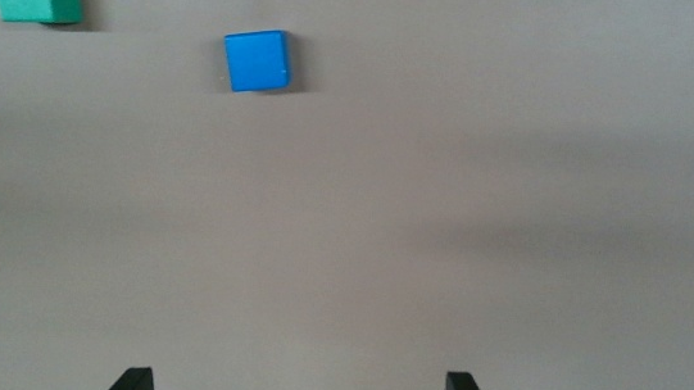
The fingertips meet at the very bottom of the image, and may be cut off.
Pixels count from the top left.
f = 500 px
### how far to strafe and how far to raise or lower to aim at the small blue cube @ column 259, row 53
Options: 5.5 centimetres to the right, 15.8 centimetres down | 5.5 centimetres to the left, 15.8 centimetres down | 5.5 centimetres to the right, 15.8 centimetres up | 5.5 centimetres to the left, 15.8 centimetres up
5.5 centimetres to the left, 15.8 centimetres up

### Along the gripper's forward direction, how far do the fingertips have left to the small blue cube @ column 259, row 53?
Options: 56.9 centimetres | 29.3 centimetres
29.3 centimetres

